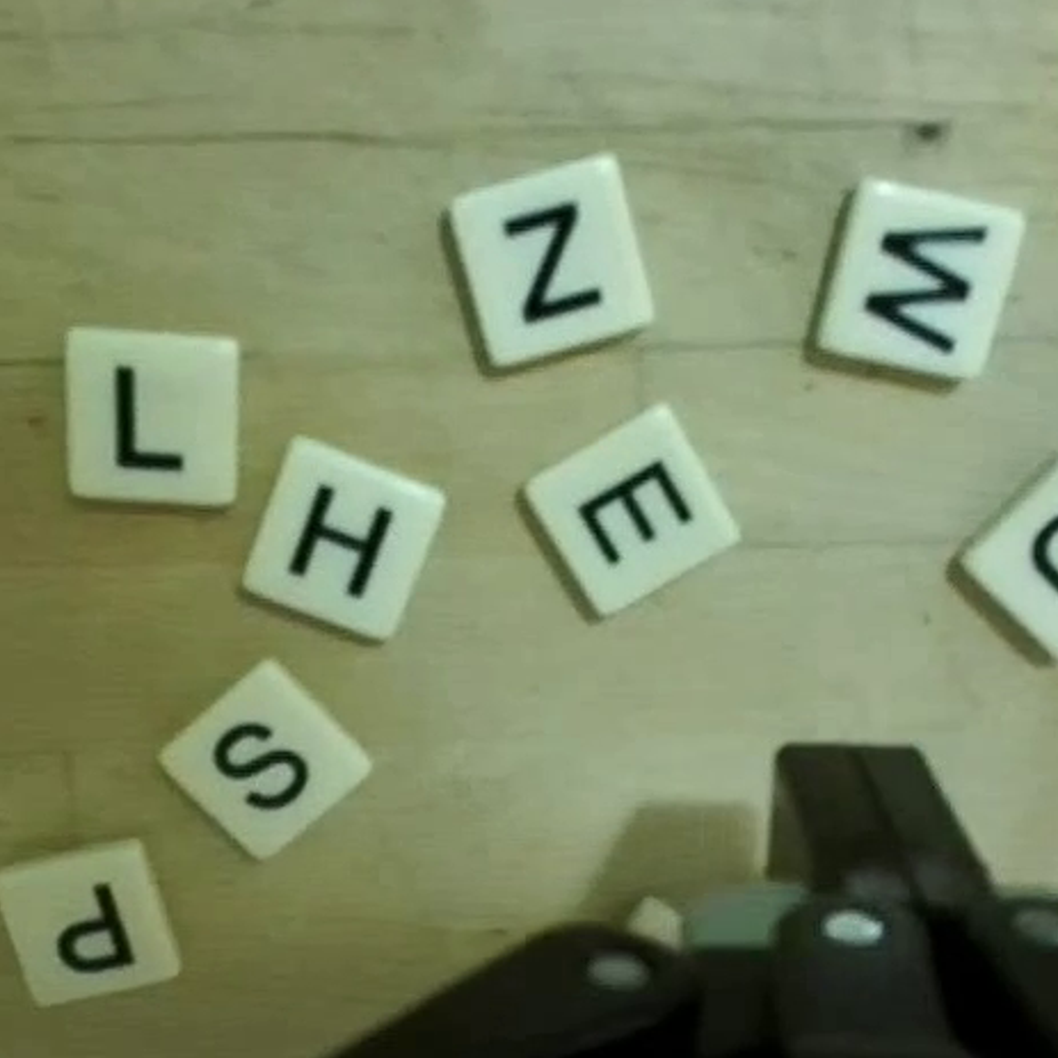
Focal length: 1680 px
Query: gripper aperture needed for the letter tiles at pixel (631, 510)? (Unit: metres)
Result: approximately 0.020 m
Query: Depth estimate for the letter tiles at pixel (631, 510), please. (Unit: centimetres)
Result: approximately 19.1 cm
